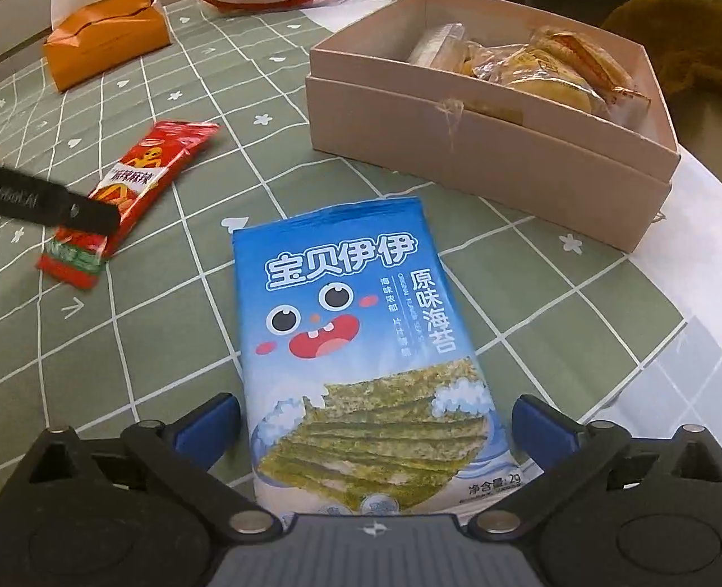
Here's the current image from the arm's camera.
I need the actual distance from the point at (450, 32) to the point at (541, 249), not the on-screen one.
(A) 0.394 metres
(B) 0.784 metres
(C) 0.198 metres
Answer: (C)
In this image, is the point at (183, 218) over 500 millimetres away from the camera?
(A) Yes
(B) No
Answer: (B)
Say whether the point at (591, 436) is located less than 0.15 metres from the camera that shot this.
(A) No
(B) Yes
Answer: (B)
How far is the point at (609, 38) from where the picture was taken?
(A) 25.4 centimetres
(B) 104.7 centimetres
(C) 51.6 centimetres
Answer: (A)
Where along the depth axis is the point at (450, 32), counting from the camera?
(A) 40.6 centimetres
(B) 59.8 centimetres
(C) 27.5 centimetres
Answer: (C)
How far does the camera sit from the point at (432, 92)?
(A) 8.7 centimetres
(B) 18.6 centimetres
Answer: (B)
